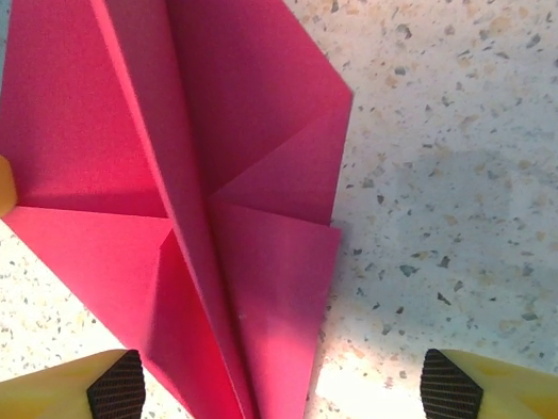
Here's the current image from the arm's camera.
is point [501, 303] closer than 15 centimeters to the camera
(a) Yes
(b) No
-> a
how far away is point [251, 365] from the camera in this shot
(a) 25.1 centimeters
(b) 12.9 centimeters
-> b
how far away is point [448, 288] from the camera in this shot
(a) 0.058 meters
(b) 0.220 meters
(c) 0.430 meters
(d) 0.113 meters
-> d
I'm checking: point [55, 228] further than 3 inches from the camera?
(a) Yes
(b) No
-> a
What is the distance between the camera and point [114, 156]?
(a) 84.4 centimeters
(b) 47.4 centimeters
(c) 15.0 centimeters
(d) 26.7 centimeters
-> c
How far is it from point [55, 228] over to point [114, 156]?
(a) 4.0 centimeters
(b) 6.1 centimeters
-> a
